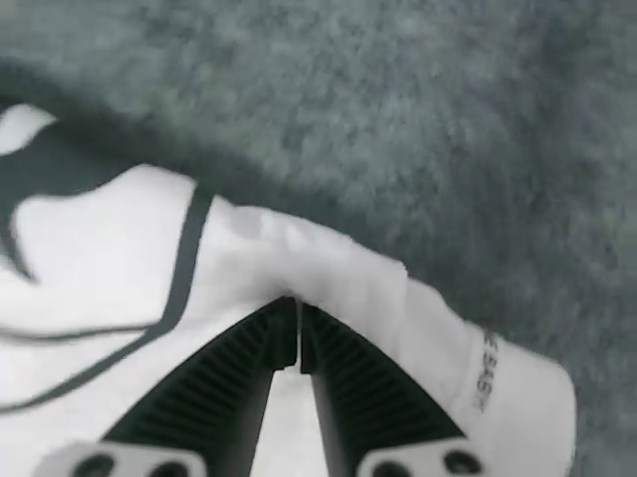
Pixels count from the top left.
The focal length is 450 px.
(1) Tell me the distance between the camera and the point at x=513, y=173. (in centimeters)
Solution: About 12.8 cm
(2) Depth to the point at x=531, y=125, please. (in centimeters)
Solution: About 12.6 cm
(3) Please give distance of the point at x=531, y=125 from the point at x=471, y=88. (in centimeters)
Solution: About 2.0 cm
(4) What's the depth to the point at x=471, y=88 (centimeters)?
Solution: About 12.3 cm
(5) If you measured straight from the point at x=133, y=35 to the point at x=260, y=291 with a ruler, what would you get (centimeters)?
Solution: About 7.3 cm
(6) If you measured from the camera, would the point at x=604, y=421 or the point at x=260, y=291 be closer?
Solution: The point at x=260, y=291
